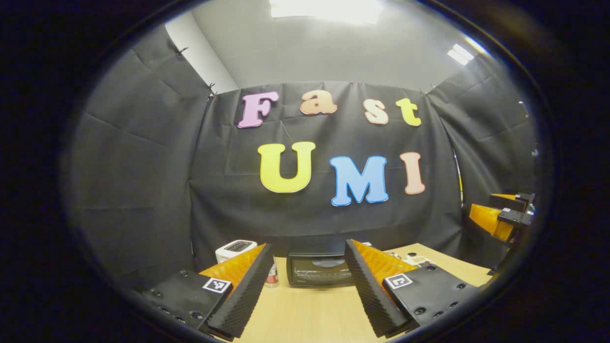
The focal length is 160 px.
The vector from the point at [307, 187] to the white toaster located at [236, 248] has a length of 55.0 centimeters.
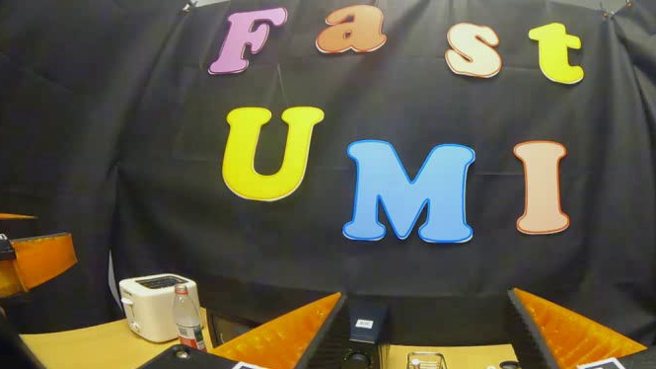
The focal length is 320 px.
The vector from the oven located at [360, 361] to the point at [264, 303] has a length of 48.8 centimeters.
